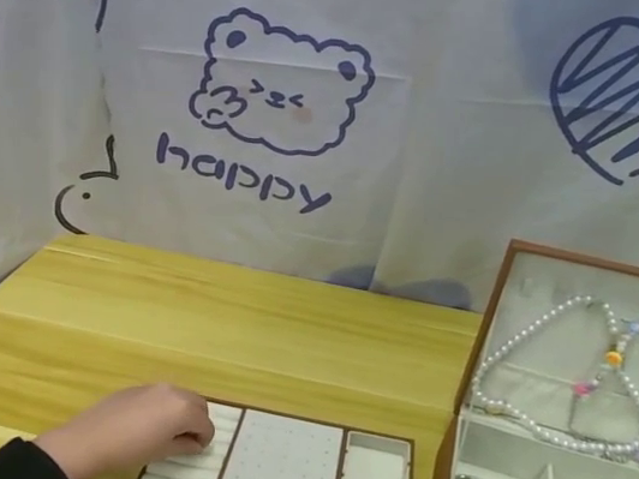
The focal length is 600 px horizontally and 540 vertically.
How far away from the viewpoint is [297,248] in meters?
0.736

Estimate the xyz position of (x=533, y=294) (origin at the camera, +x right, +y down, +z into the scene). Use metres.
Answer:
(0.172, 0.049, 0.491)

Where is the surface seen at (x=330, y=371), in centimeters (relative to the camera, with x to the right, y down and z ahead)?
(1.1, 15.0, 61.5)

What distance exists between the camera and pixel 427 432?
21.42 inches

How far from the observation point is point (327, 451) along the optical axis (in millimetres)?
504

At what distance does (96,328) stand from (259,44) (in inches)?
14.27

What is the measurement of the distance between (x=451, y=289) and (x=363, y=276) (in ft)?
0.349

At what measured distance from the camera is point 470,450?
528mm

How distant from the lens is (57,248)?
0.745m

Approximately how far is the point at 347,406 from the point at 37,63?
494 mm

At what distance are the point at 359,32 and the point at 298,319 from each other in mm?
345

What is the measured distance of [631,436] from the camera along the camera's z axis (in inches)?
19.80

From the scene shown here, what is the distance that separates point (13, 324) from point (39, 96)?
271 mm

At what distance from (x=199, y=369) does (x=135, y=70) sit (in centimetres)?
34.7

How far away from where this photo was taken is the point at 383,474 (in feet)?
1.777

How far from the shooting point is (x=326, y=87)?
611 millimetres

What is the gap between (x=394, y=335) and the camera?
69.3 centimetres

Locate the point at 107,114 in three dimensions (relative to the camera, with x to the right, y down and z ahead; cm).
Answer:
(-23.9, -15.6, 67.3)
